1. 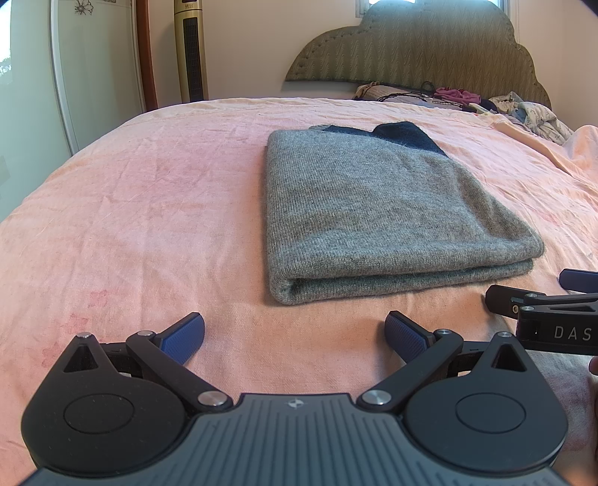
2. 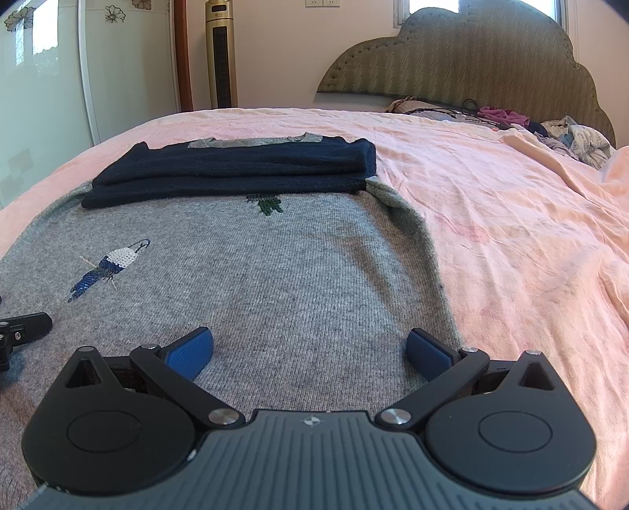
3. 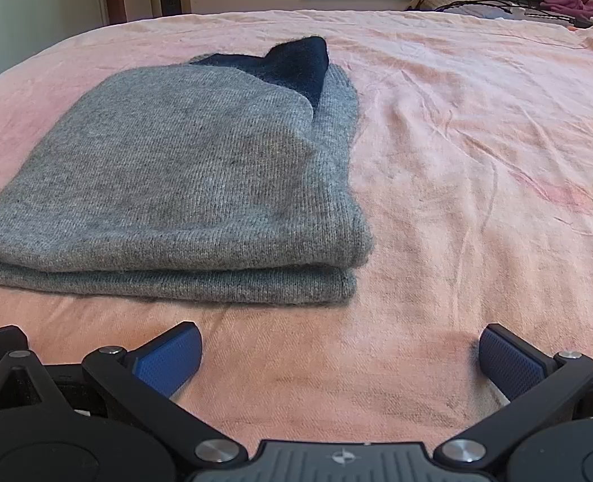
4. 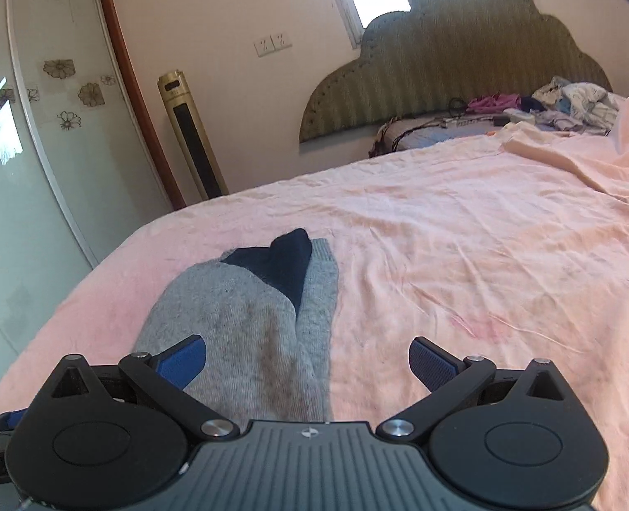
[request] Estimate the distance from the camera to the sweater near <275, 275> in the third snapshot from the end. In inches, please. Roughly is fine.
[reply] Close to 7 in.
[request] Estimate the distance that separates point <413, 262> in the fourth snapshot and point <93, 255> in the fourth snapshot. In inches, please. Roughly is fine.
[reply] Roughly 43 in.
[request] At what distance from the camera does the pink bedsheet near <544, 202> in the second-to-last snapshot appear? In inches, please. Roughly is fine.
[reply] Depth: 8 in.
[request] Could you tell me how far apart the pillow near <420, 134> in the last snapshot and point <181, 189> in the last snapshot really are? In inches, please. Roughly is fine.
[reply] Approximately 49 in.
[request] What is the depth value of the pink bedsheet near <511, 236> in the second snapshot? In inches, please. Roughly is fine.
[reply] The depth is 9 in.
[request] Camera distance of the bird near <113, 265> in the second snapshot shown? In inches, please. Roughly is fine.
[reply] Maybe 8 in.
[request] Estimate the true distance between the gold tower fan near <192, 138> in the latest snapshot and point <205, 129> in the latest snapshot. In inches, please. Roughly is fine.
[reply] approx 9 in
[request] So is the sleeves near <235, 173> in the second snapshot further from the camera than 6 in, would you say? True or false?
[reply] True
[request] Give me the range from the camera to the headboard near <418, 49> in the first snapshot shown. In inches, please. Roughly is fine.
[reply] Estimated at 45 in.
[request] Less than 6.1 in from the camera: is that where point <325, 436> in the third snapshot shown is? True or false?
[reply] True
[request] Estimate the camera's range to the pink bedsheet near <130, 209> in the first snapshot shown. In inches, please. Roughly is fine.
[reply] Approximately 9 in.
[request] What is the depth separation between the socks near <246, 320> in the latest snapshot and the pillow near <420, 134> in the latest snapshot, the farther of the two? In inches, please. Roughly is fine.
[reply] 29 in more distance.
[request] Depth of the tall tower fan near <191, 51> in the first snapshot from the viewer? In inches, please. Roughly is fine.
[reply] It's about 38 in away.
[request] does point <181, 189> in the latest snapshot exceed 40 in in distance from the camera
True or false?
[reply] True
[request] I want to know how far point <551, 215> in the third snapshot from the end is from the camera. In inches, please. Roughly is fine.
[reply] Around 10 in.
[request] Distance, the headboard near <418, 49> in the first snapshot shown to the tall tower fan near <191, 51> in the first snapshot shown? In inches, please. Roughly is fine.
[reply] ~47 in
